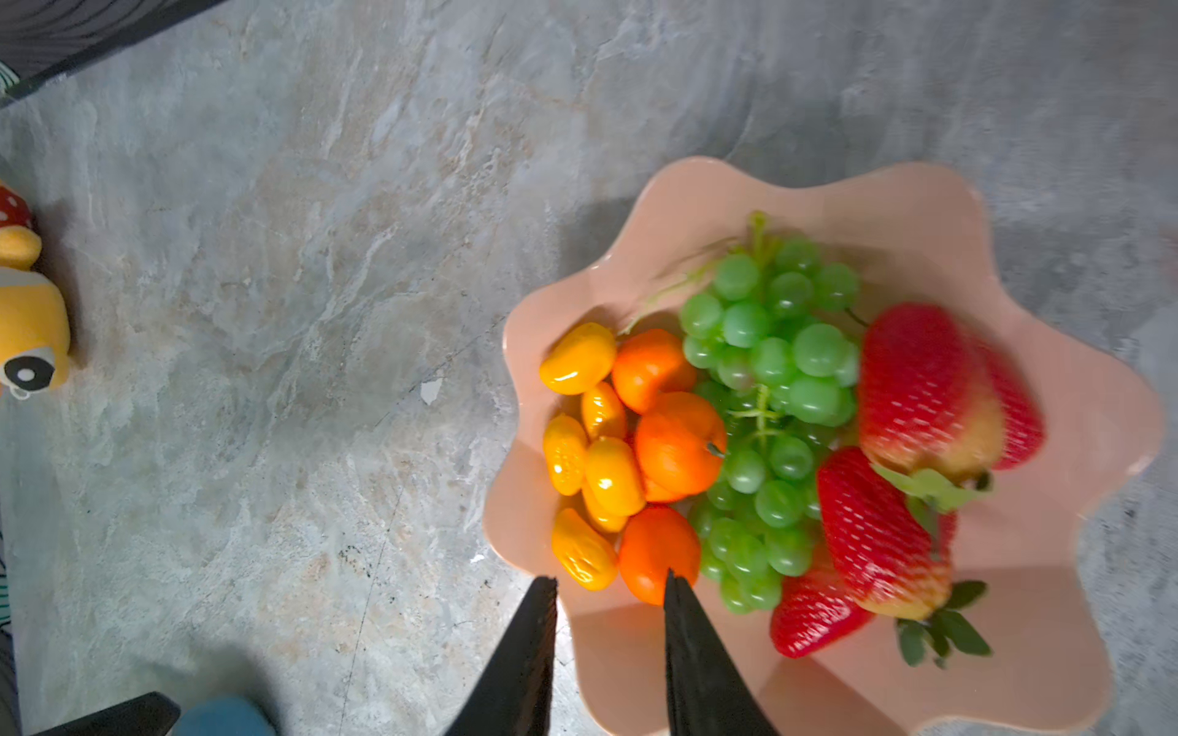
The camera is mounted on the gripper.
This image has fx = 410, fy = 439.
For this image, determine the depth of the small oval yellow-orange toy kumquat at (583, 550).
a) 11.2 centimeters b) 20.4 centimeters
b
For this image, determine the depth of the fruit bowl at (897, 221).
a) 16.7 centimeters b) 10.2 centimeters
a
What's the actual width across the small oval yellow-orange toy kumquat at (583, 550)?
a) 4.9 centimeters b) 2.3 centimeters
b
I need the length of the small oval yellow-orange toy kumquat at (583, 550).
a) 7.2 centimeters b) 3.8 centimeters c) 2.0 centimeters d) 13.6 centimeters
b
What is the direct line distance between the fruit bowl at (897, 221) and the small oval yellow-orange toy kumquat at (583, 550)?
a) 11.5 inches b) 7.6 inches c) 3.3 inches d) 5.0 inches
b
